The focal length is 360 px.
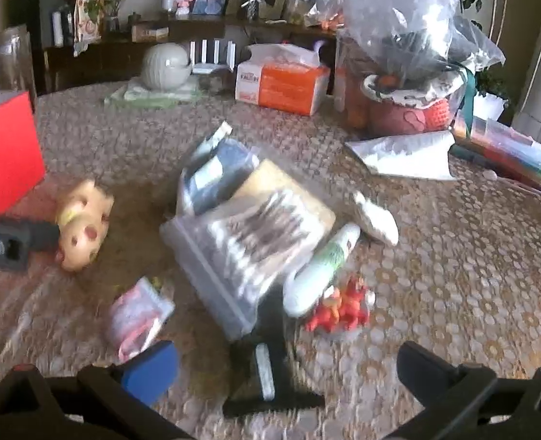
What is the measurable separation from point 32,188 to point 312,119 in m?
0.411

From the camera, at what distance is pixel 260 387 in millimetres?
184

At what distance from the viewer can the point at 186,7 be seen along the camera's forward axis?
1.882 meters

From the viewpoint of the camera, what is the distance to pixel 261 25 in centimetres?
164.2

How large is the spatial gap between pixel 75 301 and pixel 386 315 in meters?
0.237

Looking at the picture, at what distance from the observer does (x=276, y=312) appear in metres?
0.207

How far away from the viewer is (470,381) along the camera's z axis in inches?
2.85

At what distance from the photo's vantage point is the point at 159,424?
6.0 cm

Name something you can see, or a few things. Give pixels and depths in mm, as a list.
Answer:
- white-green tube (323, 269): 239 mm
- red toy (342, 307): 223 mm
- small pink packet (139, 312): 208 mm

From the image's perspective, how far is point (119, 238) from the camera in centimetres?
29.9

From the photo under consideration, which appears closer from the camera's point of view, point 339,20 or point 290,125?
point 290,125

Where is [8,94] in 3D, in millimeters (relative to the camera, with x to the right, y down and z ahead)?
(-305, -156, 319)

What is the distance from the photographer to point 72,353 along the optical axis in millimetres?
205

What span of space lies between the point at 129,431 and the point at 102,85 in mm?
765

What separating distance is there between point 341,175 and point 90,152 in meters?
0.320

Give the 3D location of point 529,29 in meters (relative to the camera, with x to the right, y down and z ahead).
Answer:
(1.219, -0.980, 1.229)

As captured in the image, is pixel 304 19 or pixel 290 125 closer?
pixel 290 125

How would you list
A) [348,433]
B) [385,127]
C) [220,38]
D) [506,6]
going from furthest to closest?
[220,38], [506,6], [385,127], [348,433]
